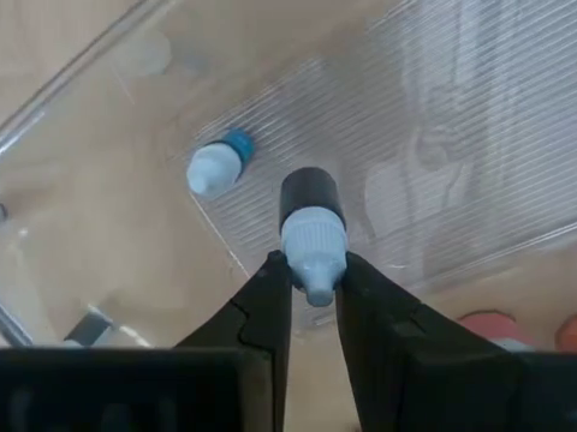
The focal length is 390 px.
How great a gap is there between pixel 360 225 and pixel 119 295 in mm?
141

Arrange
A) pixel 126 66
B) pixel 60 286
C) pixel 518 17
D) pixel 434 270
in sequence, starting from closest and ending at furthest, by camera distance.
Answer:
pixel 518 17 < pixel 126 66 < pixel 434 270 < pixel 60 286

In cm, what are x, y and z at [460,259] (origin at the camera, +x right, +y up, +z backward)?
(8.2, -2.1, -18.7)

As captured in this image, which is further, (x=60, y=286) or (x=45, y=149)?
(x=60, y=286)

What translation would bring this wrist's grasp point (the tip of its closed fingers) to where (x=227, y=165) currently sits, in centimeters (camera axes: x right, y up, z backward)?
(-3.0, 3.8, -4.1)

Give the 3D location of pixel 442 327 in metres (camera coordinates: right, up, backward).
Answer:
(0.027, -0.019, -0.068)

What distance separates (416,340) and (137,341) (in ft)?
0.687

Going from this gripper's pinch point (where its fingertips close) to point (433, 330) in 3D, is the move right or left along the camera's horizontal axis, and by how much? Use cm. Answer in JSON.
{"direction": "right", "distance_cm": 1.9}

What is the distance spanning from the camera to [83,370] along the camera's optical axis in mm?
33

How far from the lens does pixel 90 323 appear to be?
223 millimetres

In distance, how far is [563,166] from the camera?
0.543ft

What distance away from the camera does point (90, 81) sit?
6.76 inches

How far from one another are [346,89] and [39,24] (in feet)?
0.455

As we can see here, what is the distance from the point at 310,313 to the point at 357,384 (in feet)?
0.406

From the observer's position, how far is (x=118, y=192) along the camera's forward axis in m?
0.192

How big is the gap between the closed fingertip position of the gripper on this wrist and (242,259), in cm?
9.5

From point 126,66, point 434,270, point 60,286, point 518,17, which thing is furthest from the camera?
point 60,286

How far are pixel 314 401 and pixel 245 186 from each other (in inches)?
5.50

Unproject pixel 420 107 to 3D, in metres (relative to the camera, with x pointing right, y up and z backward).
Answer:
(0.054, 0.045, -0.162)

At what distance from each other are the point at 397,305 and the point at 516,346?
0.434 feet

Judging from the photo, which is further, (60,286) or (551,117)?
(60,286)

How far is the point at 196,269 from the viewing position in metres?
0.205

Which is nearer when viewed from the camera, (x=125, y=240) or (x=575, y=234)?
(x=575, y=234)

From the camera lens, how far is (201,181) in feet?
0.474

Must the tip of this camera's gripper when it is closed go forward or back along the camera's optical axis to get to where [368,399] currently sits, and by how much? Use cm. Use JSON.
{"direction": "back", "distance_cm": 3.1}

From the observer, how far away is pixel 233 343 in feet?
0.196

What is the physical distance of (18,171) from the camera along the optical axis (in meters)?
0.194
